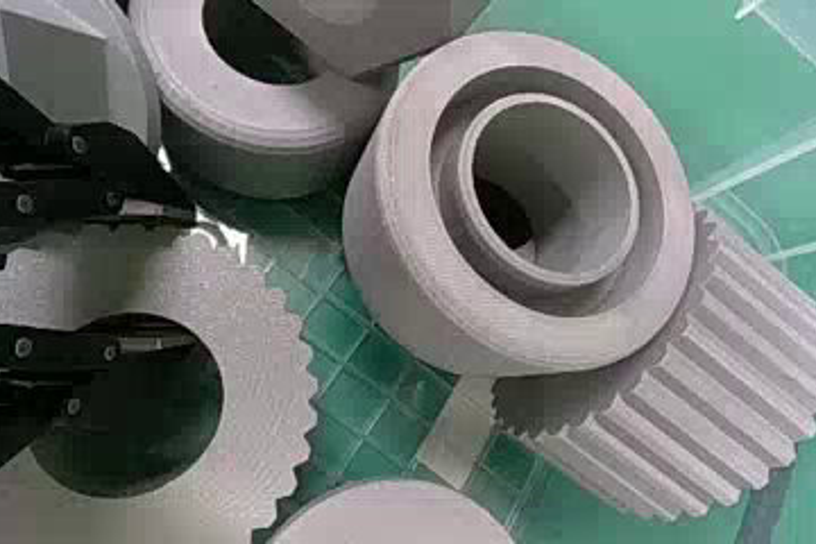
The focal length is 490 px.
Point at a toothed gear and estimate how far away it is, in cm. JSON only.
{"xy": [667, 429], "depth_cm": 13.6}
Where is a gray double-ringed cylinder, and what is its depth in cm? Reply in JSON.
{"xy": [511, 112], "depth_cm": 14.3}
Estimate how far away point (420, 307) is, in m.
0.13
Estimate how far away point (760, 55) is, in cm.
14.7
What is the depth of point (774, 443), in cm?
13.4
